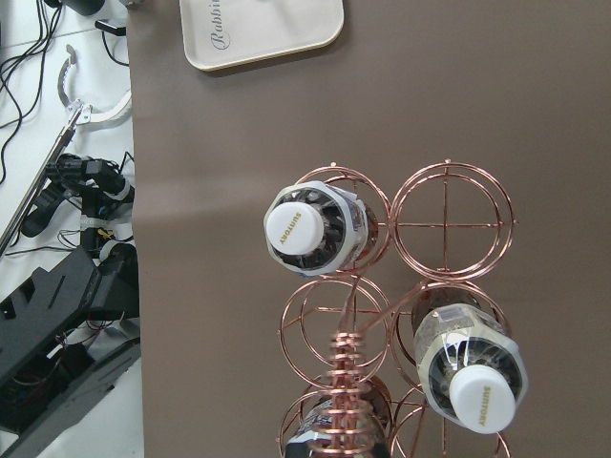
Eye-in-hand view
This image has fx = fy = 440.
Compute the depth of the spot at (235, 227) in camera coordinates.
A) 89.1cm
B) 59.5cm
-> B
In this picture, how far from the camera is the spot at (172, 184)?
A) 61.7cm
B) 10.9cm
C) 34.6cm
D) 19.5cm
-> A
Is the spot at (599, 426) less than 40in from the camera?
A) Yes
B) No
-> A
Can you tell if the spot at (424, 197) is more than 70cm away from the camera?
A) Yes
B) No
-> B
